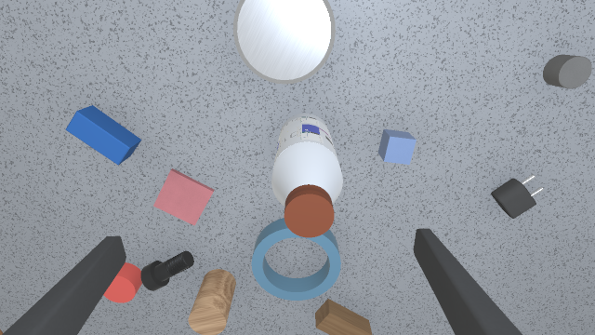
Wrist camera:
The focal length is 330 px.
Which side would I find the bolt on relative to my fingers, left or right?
Left
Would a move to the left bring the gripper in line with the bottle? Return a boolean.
False
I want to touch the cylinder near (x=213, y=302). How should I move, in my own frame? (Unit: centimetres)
7.7 centimetres left, then 20.1 centimetres down, then 16.7 centimetres forward
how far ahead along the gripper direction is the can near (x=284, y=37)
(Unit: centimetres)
19.2 centimetres
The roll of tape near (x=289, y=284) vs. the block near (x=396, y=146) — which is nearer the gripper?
The block
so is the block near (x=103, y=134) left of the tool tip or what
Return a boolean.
True
